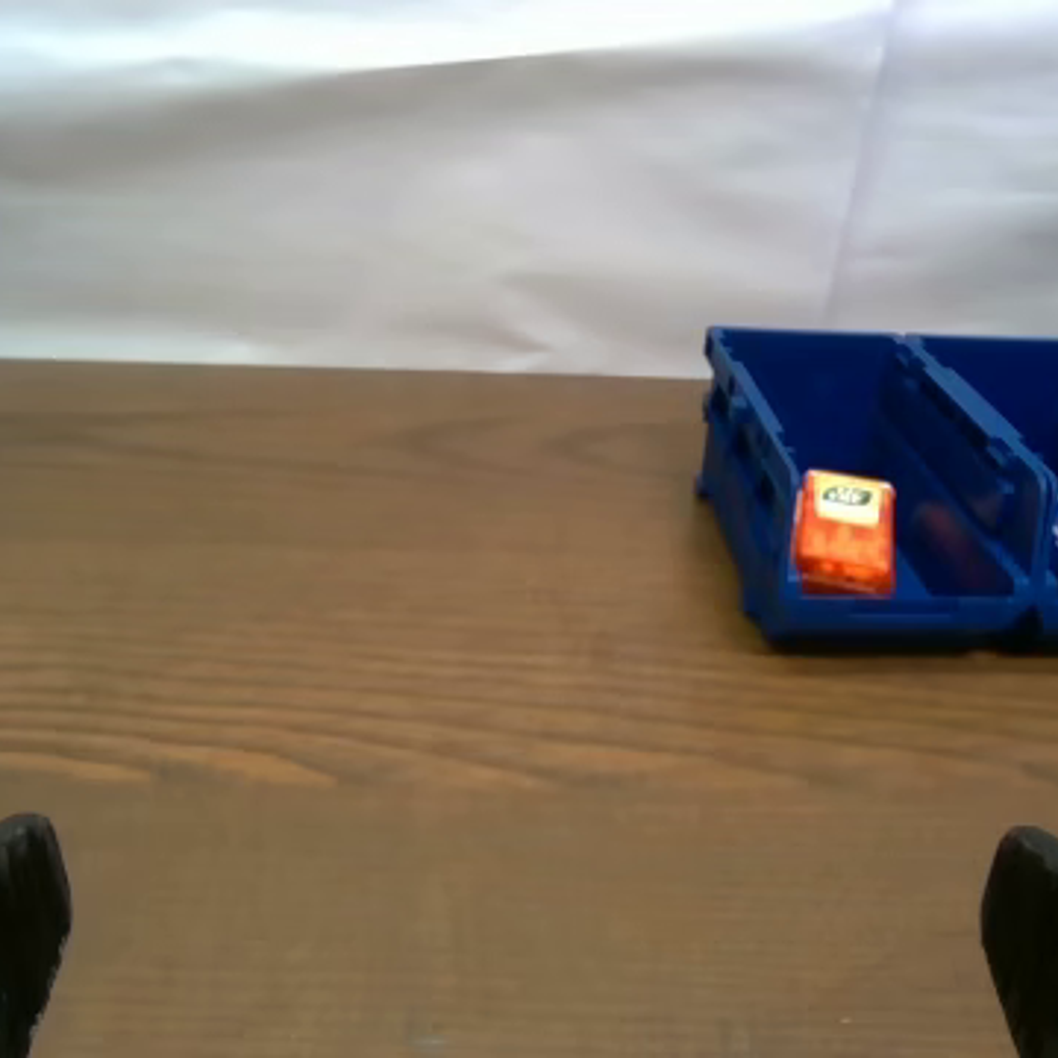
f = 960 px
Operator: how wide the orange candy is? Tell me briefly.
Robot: A gripper closing on the orange candy needs an opening of about 3.9 cm.
